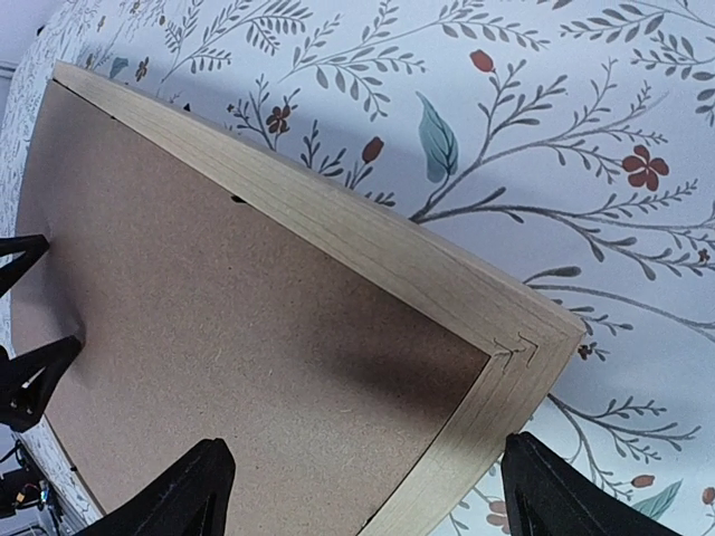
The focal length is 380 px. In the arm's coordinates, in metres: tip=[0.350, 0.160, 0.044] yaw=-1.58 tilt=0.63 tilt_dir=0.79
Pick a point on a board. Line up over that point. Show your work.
Board: at (223, 335)
Spot straight below the gripper: (403, 422)
Error right in the picture ≈ -0.079 m
Error up in the picture ≈ 0.023 m
Picture right, in the arm's axes = (cos(yaw), sin(yaw)) = (cos(-1.58), sin(-1.58)) = (-0.009, -1.000)
Picture up, in the arm's axes = (-sin(yaw), cos(yaw)) = (1.000, -0.009)
Move = error right · picture right + error up · picture up = -0.079 · (-0.009, -1.000) + 0.023 · (1.000, -0.009) = (0.024, 0.079) m
New position = tip + move = (0.350, 0.160) + (0.024, 0.079) = (0.374, 0.239) m
Length of the move = √(0.024² + 0.079²) = 0.083 m
Lined up to begin with (within 0.02 m)? 0.083 ≥ 0.02, so no
